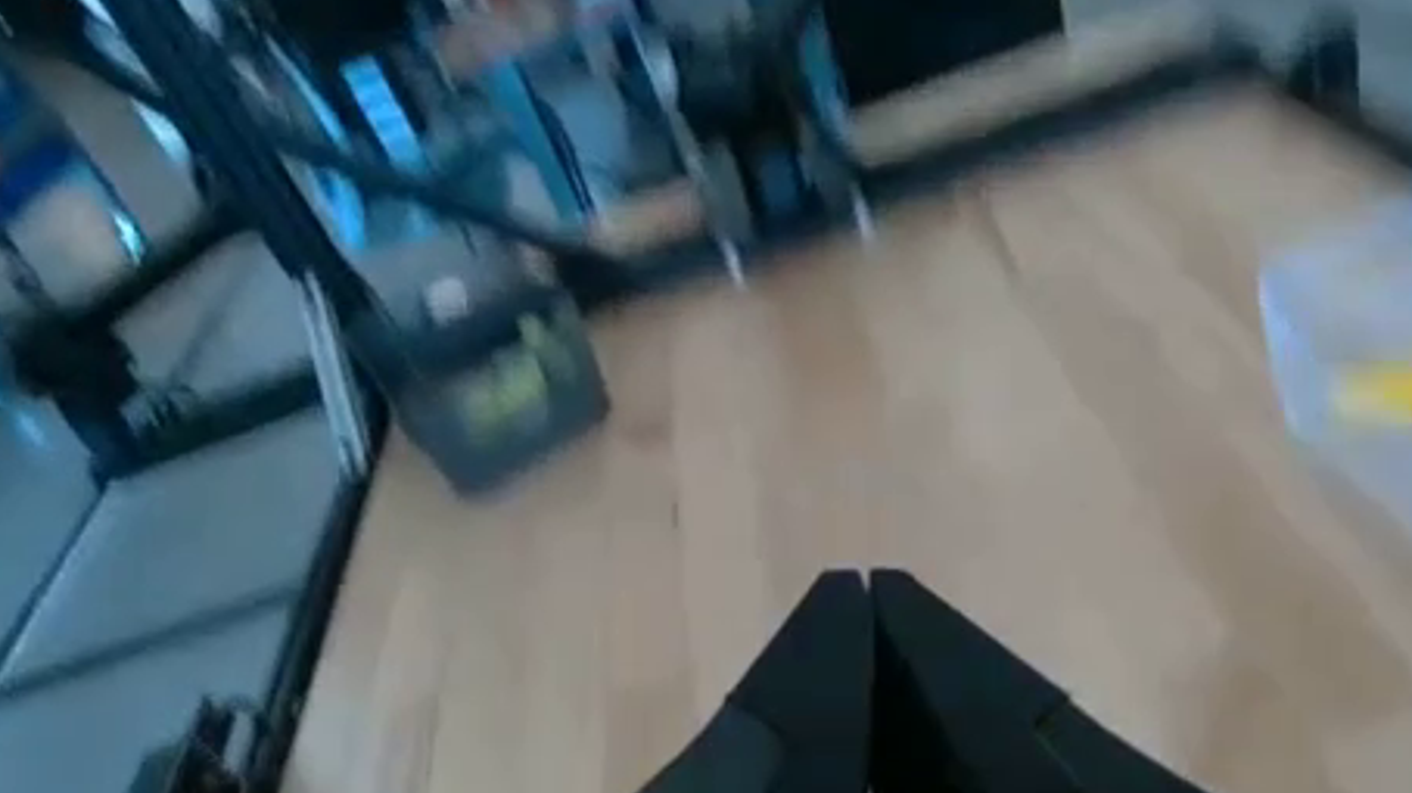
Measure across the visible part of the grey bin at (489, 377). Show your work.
Real size ≈ 13.4 cm
Opposite edges: (397, 422), (577, 311)
Size in pixels = sqrt((577 - 397)^2 + (422 - 311)^2) = 211 px
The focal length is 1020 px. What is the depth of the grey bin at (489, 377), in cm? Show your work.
Distance from the camera = focal length * real size / size in pixels = 1020 * 13.4 / 211 = 64.8 cm
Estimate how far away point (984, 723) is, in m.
0.073
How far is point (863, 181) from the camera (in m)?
0.809
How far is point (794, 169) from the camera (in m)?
0.802
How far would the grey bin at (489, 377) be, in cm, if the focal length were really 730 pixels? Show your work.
Distance from the camera = focal length * real size / size in pixels = 730 * 13.4 / 211 = 46.4 cm
